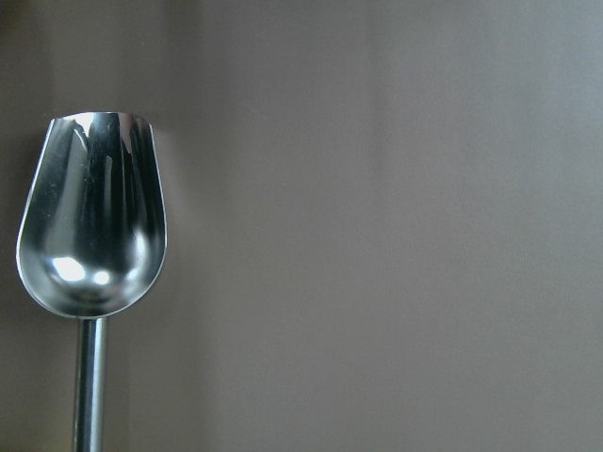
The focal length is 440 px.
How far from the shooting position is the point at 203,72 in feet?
1.078

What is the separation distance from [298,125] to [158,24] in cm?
12.8

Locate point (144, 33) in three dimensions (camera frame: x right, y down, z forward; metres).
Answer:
(-0.118, -0.143, 0.325)

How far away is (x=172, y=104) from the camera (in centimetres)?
32.9

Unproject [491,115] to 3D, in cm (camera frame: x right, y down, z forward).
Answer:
(14.8, -8.6, 34.3)

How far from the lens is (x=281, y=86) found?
333 mm

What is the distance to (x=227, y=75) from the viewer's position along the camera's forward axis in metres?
0.330

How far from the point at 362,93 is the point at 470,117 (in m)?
0.088

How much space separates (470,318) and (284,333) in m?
0.150

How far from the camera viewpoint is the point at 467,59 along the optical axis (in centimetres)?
34.0

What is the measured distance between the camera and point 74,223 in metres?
0.300

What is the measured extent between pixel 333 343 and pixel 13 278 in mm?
248

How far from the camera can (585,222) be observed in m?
0.351

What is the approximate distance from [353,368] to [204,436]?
12.8 cm

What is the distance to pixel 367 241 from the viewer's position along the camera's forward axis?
0.342 meters

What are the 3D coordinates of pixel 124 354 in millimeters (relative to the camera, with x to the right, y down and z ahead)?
(-137, 100, 335)

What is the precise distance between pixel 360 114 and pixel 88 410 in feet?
0.935

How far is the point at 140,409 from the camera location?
337 millimetres
